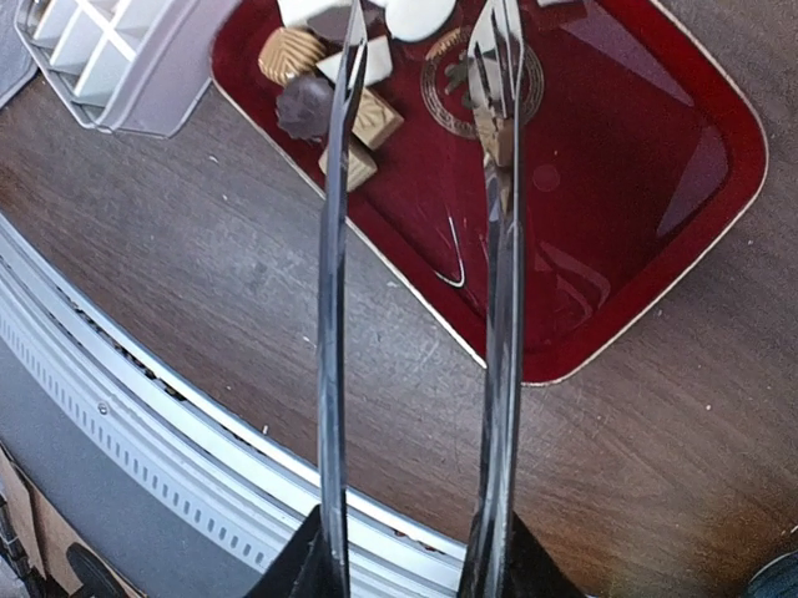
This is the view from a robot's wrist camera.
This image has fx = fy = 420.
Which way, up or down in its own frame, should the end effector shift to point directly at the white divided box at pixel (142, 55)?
You'd move up.
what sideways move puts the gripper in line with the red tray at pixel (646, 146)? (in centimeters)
Something like 10.5cm right.
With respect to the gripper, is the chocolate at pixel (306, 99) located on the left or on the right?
Going by the photo, left.
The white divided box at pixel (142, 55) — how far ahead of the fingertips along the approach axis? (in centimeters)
Approx. 11.5cm.
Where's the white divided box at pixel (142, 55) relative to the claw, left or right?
left
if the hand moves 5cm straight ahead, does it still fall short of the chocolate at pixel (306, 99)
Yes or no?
yes
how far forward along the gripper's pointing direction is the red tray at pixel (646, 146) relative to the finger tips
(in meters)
Around 0.110m to go.
